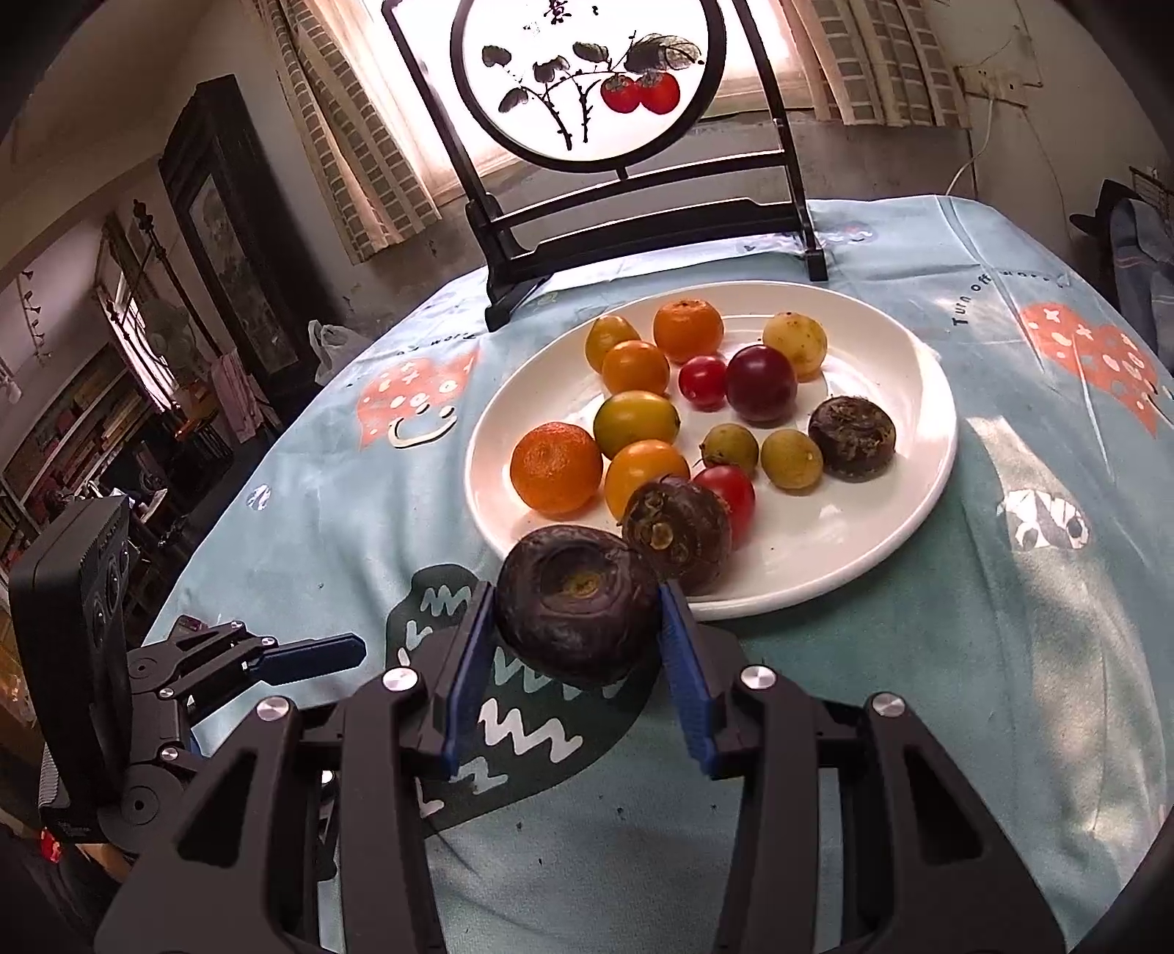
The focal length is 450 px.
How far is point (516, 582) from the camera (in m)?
0.114
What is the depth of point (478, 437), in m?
0.252
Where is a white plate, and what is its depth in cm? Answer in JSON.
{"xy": [808, 544], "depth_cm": 16.4}
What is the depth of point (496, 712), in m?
0.168
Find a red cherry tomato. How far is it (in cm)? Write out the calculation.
Pixel: (731, 485)
Edges: (713, 467), (750, 525)
Apparent span = sqrt((750 - 713)^2 + (525 - 467)^2) = 69 px
Actual span ≈ 2.7 cm
Depth = focal length * actual span / apparent span = 450 * 2.7 / 69 = 17.6 cm
